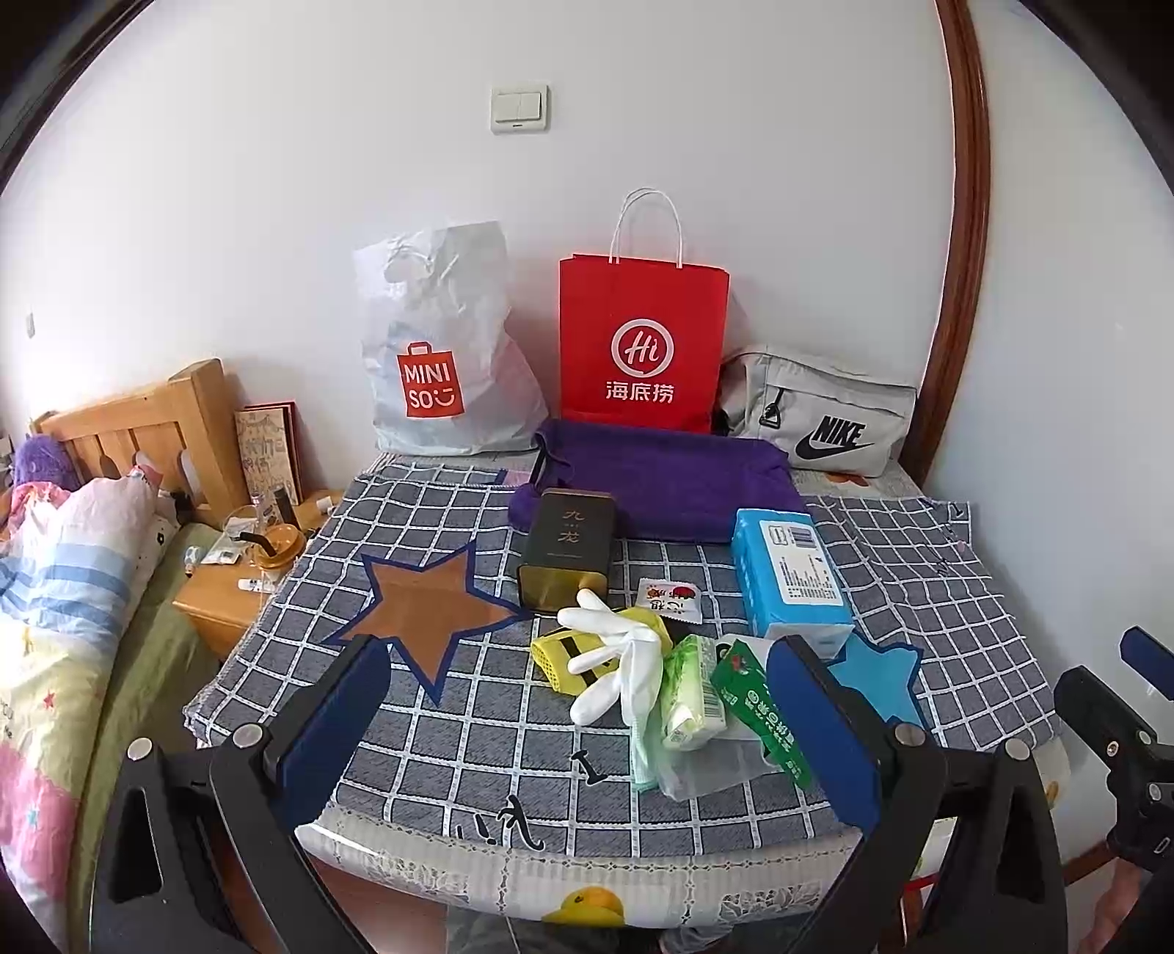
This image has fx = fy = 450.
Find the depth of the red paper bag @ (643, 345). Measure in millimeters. 582 millimeters
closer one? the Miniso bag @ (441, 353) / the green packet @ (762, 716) the green packet
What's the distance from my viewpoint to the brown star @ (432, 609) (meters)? 0.406 meters
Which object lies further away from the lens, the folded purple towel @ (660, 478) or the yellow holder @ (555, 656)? the folded purple towel
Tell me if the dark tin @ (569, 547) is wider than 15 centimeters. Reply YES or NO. NO
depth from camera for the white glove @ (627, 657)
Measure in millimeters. 305 millimeters
